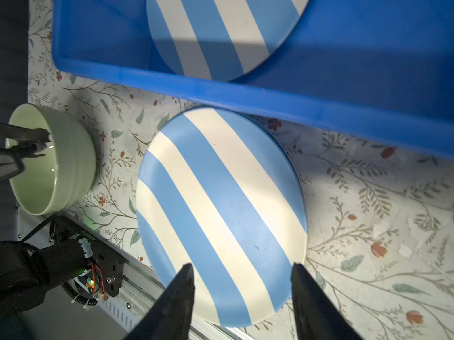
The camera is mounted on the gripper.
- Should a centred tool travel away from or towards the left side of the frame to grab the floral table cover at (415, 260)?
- away from
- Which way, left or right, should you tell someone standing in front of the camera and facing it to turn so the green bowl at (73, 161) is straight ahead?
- right
